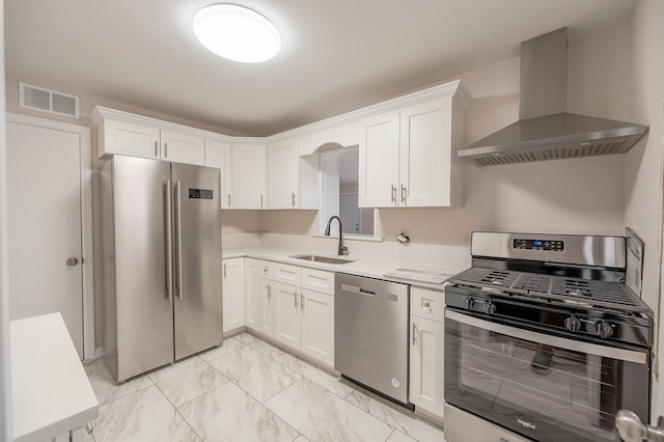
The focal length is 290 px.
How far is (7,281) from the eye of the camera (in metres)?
0.40

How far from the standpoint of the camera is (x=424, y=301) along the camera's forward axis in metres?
1.90

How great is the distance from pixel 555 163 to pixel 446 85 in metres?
0.88

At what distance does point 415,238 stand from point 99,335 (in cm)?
310

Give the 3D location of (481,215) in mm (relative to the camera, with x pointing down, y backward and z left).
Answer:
(-43, -2195, -1126)

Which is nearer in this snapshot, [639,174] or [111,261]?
[639,174]

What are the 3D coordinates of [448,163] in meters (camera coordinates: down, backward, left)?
(-0.41, -2.06, -0.82)

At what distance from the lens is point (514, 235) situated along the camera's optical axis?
1.98 metres

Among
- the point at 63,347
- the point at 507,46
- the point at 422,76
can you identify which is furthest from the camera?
the point at 422,76

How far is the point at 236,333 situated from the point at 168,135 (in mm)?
2191

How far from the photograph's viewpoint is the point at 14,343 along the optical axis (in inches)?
41.7

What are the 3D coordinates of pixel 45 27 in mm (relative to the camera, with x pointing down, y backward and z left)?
(-1169, -1766, 1733)

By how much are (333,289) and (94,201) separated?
241 cm

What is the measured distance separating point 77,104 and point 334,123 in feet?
7.68

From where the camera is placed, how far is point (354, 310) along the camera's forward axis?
2.24 metres

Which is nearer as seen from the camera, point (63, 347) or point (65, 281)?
point (63, 347)

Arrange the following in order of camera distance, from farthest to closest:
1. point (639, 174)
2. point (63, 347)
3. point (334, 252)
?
point (334, 252) > point (639, 174) > point (63, 347)

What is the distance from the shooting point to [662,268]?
69cm

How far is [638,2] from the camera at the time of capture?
1519 millimetres

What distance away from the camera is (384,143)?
7.84ft

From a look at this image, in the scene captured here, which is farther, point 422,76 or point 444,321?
point 422,76

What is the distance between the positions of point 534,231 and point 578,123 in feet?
2.34

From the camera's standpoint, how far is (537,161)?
1.96m
